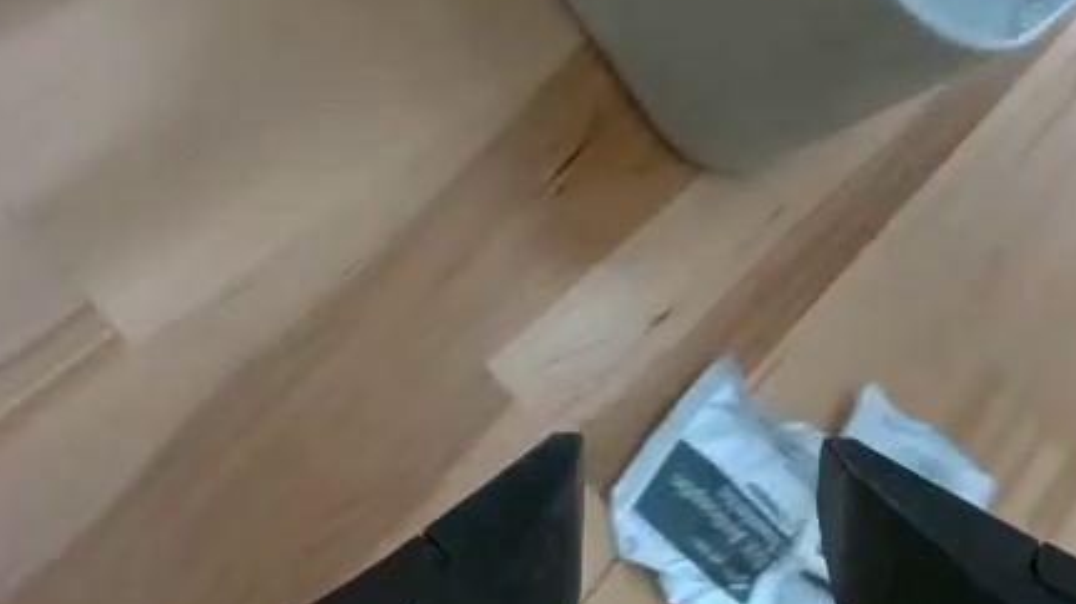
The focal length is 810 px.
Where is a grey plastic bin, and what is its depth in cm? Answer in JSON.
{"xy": [777, 13], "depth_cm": 14.2}
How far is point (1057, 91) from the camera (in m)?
0.263
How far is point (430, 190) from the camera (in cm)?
17.2
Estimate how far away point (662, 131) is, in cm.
19.4
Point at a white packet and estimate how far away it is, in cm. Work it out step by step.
Position in the image: (715, 505)
Edges: (664, 595), (802, 427)
Size in the image = √((802 − 664)² + (595 − 427)²) = 217 px
True size ≈ 5.1 cm
Distance from the camera = focal length × true size ÷ size in the image = 810 × 5.1 ÷ 217 = 19.0 cm
